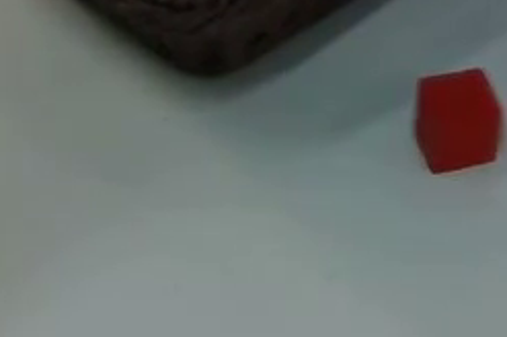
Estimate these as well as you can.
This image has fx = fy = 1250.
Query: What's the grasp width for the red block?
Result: 36 mm.
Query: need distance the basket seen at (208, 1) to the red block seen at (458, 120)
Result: 114 mm.
